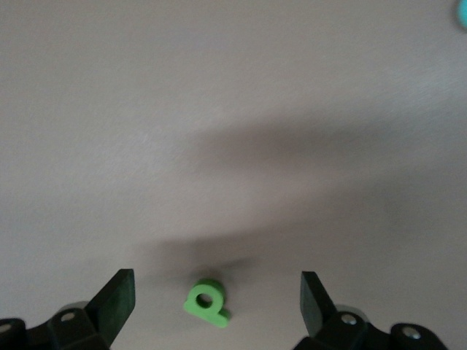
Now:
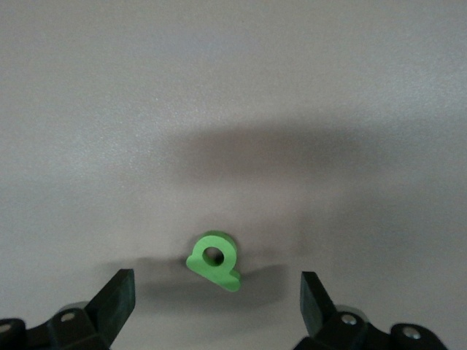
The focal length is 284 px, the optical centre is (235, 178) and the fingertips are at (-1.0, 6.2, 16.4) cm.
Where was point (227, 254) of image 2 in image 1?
[215, 298]
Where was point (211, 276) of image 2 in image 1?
[203, 315]
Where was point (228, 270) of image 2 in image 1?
[216, 311]
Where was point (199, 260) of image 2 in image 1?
[192, 304]
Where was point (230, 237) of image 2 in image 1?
[218, 283]
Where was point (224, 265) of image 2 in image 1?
[213, 307]
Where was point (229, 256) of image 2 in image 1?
[217, 299]
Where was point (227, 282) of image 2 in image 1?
[216, 320]
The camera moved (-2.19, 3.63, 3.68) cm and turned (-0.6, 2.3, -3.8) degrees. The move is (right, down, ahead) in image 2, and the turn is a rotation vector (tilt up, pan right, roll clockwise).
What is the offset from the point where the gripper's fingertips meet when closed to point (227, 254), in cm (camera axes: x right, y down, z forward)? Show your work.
In image 1: (215, 298)
Lens distortion: small
With the camera's turn undone = (215, 298) rotated by (0.6, -2.3, 3.8) degrees = (196, 293)
Shift in y = 293 - 254 = 39 px
Pixels from centre = 293 - 178 = 115 px
Depth = (focal length · move down - pixels from centre · move ahead) / shift = (284 · 3.63 - 115 · 3.68) / 39 = (1030.92 - 423.2) / 39 = 607.72 / 39 = 15.6 cm
Right of the camera = (x - centre x) · depth / focal length = (227 - 235) · 15.6 / 284 = -0.4 cm
Down from the camera = (y - centre y) · depth / focal length = (254 - 178) · 15.6 / 284 = 4.2 cm
Offset = (right, down, depth) - fingertips = (-0.4, 4.2, 15.6) - (-1.0, 6.2, 16.4) = (0.6, -2.0, -0.8) cm
Between the fingers? no
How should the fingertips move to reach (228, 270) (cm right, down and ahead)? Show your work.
In image 1: (216, 311)
Lens distortion: small
With the camera's turn undone = (216, 311) rotated by (0.6, -2.3, 3.8) degrees = (196, 306)
Shift in y = 306 - 270 = 36 px
Pixels from centre = 306 - 178 = 128 px
Depth = (focal length · move down - pixels from centre · move ahead) / shift = (284 · 3.63 - 128 · 3.68) / 36 = (1030.92 - 471.04) / 36 = 559.88 / 36 = 15.6 cm
Right of the camera = (x - centre x) · depth / focal length = (228 - 235) · 15.6 / 284 = -0.4 cm
Down from the camera = (y - centre y) · depth / focal length = (270 - 178) · 15.6 / 284 = 5.1 cm
Offset = (right, down, depth) - fingertips = (-0.4, 5.1, 15.6) - (-1.0, 6.2, 16.4) = (0.6, -1.1, -0.8) cm
Between the fingers? maybe
